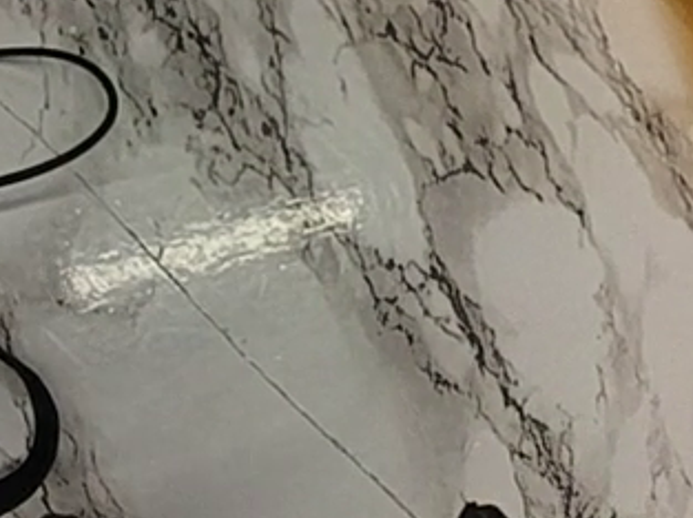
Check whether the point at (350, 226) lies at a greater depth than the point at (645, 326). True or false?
False
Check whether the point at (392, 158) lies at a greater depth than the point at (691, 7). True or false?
False
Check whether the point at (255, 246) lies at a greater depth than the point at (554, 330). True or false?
False
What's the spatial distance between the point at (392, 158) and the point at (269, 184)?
~0.03 m
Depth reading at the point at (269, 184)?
The point at (269, 184) sits about 0.18 m away.
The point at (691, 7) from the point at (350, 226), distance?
Around 0.16 m.
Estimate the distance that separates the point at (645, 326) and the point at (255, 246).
They're about 0.12 m apart.
